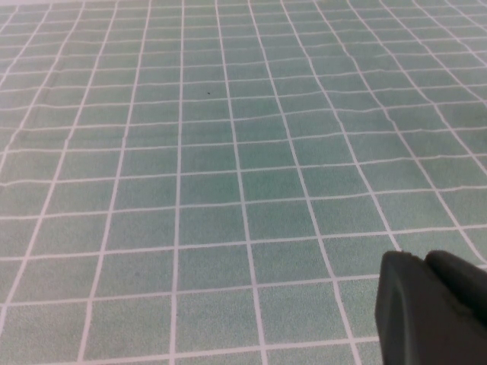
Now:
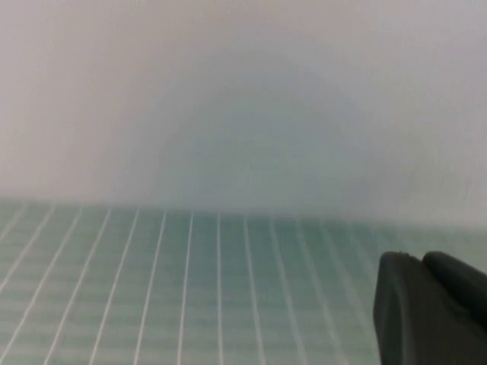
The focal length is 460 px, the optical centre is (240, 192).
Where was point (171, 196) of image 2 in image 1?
out of view
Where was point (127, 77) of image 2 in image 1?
out of view
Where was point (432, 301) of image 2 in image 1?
on the gripper
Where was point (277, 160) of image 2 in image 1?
out of view
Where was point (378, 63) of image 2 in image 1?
out of view
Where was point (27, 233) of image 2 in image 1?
out of view
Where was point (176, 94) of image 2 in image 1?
out of view
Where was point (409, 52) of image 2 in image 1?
out of view
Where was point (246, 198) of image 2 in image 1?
out of view
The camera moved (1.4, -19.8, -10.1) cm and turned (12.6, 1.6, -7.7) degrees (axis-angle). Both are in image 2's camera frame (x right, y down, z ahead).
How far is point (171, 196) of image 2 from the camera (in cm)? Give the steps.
Match in image 1: out of view, so can't triangulate
Depth ≈ 79.8 cm
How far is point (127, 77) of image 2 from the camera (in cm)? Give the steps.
Match in image 1: out of view, so can't triangulate
Depth ≈ 67.7 cm
